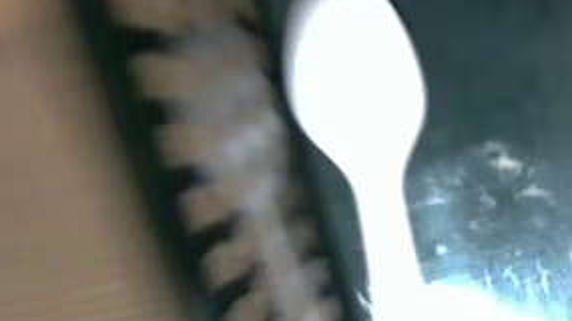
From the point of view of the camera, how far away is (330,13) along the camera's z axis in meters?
0.17

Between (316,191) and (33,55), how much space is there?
0.09 meters

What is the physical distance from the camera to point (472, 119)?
176mm

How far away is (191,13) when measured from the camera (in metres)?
0.15

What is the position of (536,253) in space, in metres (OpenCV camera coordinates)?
(0.073, 0.027, 0.181)

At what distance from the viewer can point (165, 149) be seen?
125mm

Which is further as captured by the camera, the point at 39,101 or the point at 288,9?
the point at 39,101

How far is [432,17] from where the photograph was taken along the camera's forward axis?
0.563 ft

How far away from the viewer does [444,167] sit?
0.18m

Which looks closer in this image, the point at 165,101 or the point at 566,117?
the point at 165,101

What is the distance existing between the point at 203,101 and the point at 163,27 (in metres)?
0.02

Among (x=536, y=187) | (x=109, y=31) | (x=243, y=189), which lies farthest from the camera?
(x=536, y=187)

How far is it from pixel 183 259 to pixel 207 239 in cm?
1.0

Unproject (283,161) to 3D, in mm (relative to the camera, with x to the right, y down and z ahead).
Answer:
(0, 1, 180)

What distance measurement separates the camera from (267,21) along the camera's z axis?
182 millimetres

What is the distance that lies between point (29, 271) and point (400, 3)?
0.483ft

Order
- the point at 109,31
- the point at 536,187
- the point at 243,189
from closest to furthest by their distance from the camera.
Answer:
the point at 109,31
the point at 243,189
the point at 536,187

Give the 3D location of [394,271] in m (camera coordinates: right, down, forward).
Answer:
(0.033, 0.033, 0.192)

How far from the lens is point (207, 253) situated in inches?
5.05

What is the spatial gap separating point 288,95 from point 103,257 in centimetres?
8.4

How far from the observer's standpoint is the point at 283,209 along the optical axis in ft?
0.56

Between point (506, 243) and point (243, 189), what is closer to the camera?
point (243, 189)

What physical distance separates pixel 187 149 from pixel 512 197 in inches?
3.78
